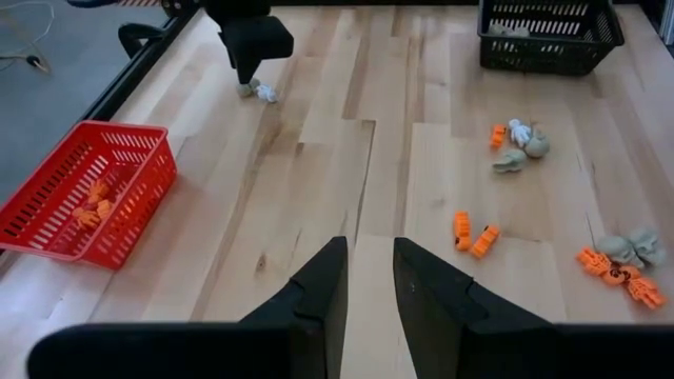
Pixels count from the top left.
Which way should a virtual pan shift the view, left or right, so that the orange skeleton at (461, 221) drifts toward the edge?
Answer: left
If you counted objects on each side of the photo's vertical midline, which side's count, right or left, would leave out the red basket at (118, 153)?
Answer: right
